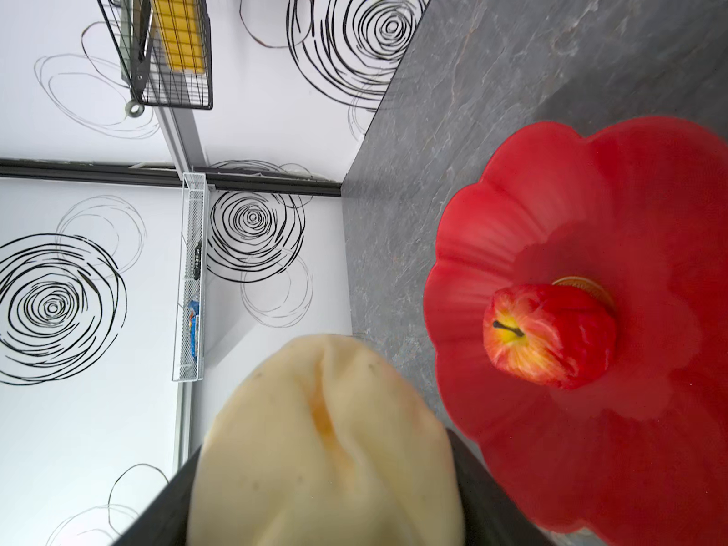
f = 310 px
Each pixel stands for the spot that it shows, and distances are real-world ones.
1. Pixel 441,352 is how far from pixel 255,277?
58.3 cm
2. Is pixel 441,352 or is pixel 502,301 the farther one from the camera?
pixel 441,352
3. Pixel 12,264 — depth?
59.6 cm
4. the depth at pixel 74,487?
54.7 cm
5. Work out how far pixel 255,277 is from the camera's viewpoint.
77.9 cm
